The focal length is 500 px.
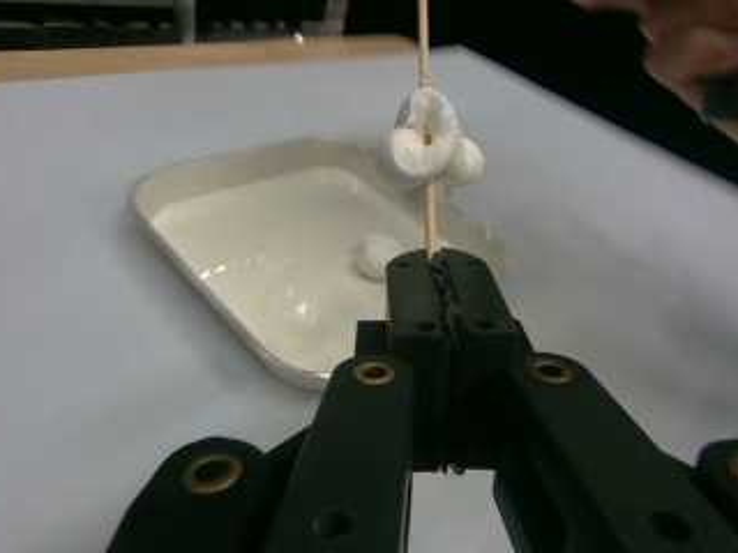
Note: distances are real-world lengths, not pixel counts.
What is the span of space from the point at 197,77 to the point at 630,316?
346 mm

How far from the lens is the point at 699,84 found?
19.0 cm

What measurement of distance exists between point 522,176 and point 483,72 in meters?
0.237

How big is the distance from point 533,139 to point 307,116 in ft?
0.678

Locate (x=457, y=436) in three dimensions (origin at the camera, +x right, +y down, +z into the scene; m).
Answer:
(0.014, 0.026, 0.081)

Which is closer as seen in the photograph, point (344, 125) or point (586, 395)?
point (586, 395)

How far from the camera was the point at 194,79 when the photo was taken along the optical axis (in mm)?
381

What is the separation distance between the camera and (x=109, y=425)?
169mm

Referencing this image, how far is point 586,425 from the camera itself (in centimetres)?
6.1

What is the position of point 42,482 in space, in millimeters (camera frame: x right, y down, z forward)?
(-97, 62, 152)

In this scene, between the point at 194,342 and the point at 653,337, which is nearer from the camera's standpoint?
the point at 194,342

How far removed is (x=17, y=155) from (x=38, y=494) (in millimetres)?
194

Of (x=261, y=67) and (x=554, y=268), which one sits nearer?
(x=554, y=268)

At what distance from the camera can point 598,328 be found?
0.869ft

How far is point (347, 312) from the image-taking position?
0.231 metres

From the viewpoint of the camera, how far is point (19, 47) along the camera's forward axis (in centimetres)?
159.6

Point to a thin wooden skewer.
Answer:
[432,226]

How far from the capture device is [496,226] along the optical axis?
319 mm
